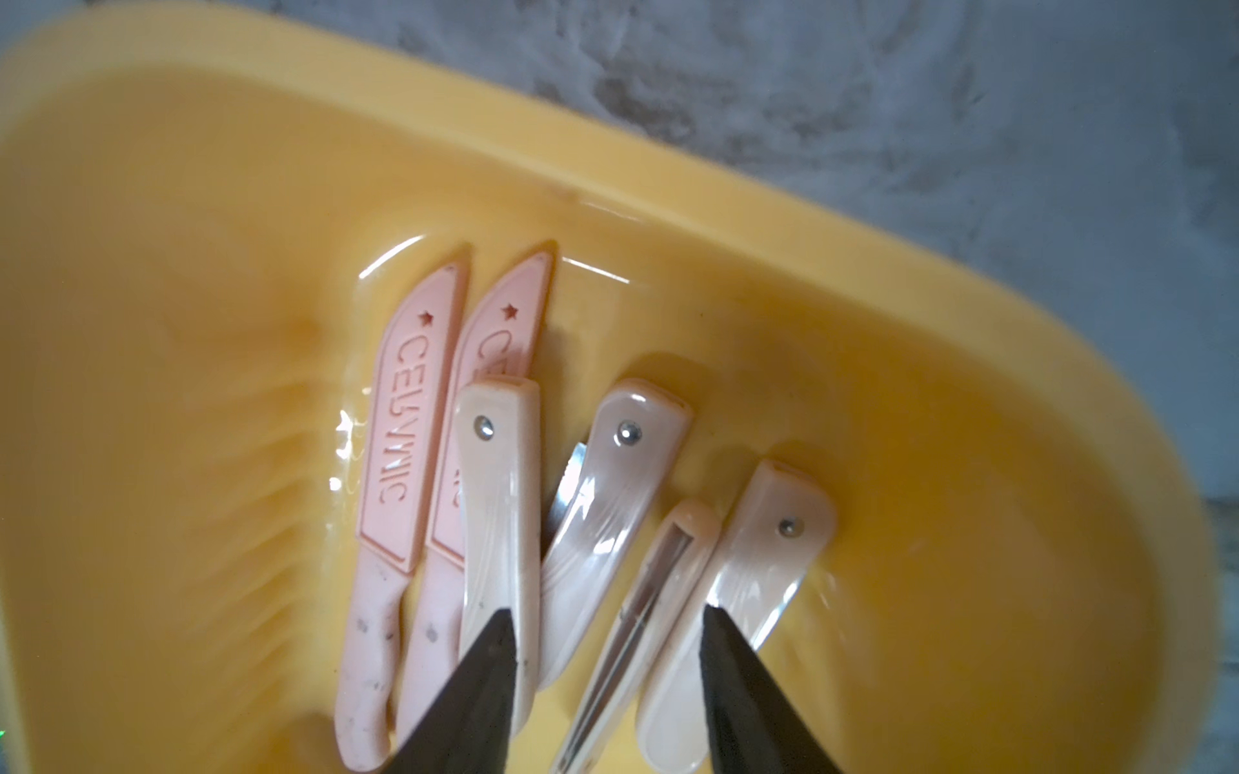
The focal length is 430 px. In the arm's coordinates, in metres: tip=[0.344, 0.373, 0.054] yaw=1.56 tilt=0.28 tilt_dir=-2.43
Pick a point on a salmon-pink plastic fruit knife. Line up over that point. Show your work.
Salmon-pink plastic fruit knife: pixel (419, 337)
Where the gripper would land: (628, 572)
Error right in the image ~ -0.055 m
Error up in the image ~ 0.056 m
Image right, in the arm's axes = (cos(yaw), sin(yaw)) = (cos(1.56), sin(1.56)) = (0.011, 1.000)
Image up, in the arm's axes = (-sin(yaw), cos(yaw)) = (-1.000, 0.011)
Move = error right * image right + error up * image up = -0.055 * (0.011, 1.000) + 0.056 * (-1.000, 0.011) = (-0.057, -0.054) m
New position = tip + move = (0.344, 0.373) + (-0.057, -0.054) = (0.287, 0.319) m
Distance to move = sqrt((-0.057)**2 + (-0.054)**2) = 0.079 m
Lined up before the move (within 0.02 m)? 0.079 >= 0.02, so no
